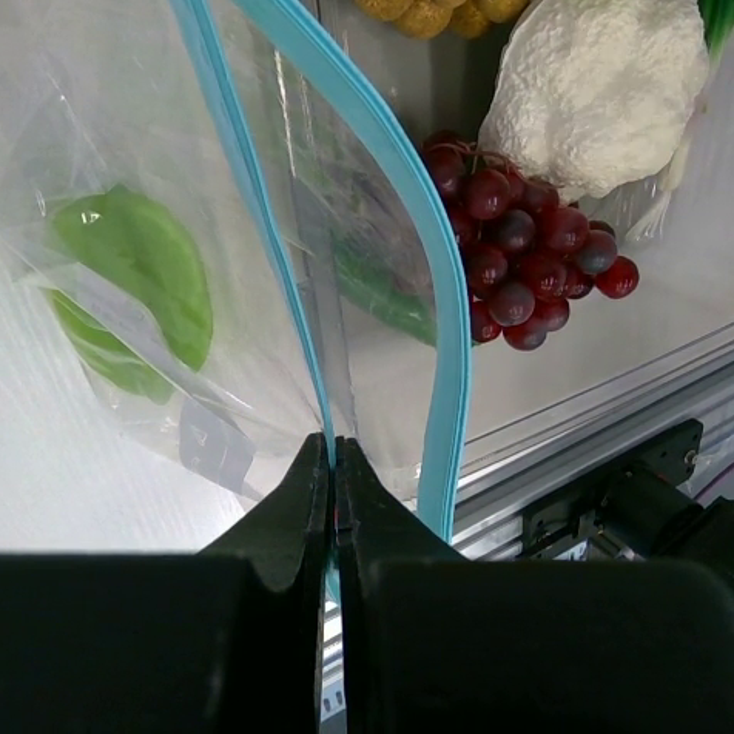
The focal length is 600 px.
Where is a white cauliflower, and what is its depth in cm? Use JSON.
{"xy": [605, 71], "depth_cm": 23.8}
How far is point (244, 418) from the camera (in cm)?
32.0
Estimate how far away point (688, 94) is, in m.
0.258
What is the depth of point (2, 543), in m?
0.293
